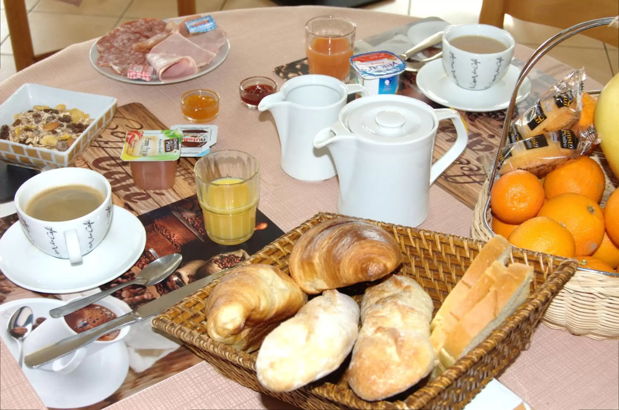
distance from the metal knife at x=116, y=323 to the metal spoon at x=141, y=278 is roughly 60 mm
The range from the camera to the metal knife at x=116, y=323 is 780 mm.
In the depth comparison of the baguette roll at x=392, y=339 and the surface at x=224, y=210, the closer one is the baguette roll at x=392, y=339.
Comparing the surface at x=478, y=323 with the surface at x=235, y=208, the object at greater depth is the surface at x=235, y=208.
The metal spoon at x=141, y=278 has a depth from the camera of 827 mm.
